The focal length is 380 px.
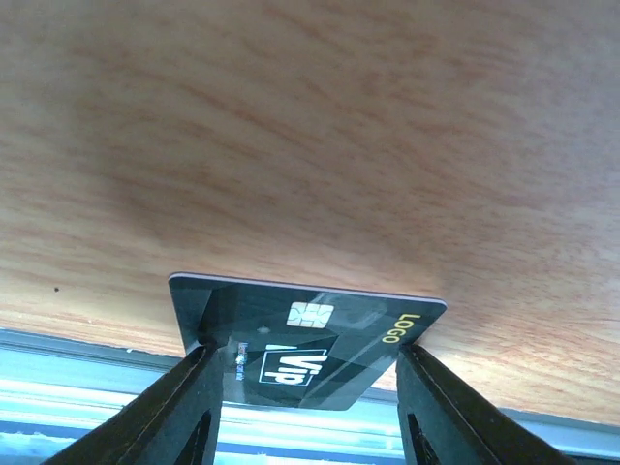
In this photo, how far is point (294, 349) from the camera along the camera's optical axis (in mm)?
92

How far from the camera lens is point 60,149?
4.5 cm

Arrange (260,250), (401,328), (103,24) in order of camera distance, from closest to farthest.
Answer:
(103,24), (260,250), (401,328)

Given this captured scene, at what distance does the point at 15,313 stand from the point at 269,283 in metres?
0.060

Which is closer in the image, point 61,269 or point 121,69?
point 121,69

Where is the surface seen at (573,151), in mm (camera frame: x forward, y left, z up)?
(44, -31, 9)

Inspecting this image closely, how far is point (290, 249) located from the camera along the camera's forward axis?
6.1cm

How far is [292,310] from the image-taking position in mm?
77

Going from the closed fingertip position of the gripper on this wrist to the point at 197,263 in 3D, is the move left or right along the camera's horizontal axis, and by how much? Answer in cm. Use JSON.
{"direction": "left", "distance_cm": 1.9}

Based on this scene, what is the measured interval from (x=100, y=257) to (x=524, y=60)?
0.065 metres

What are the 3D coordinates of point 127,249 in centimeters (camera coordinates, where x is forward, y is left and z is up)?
(6.2, 2.9, -0.3)

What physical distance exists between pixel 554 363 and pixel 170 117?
110mm

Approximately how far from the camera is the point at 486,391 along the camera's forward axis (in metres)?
0.121

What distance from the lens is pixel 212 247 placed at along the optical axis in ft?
0.200

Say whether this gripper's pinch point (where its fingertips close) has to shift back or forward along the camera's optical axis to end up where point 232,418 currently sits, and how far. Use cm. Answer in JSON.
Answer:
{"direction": "forward", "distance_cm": 6.0}

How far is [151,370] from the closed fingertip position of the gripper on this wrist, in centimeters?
5.4

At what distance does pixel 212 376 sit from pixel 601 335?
8.8 centimetres

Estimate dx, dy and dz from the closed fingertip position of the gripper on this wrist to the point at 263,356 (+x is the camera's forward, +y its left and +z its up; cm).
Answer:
(0.1, 1.2, 0.2)

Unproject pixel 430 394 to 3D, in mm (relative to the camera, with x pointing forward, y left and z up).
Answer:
(70, -23, -31)

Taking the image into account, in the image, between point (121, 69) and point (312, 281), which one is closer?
point (121, 69)

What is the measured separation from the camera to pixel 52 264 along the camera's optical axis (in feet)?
0.217

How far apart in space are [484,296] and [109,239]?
0.216ft

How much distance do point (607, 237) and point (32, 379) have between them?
16.2cm

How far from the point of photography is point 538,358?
0.316 feet

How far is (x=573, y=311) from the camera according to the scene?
0.075 meters

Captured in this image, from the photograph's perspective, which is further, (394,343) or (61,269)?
(394,343)

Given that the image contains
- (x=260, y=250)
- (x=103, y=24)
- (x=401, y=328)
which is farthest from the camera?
(x=401, y=328)
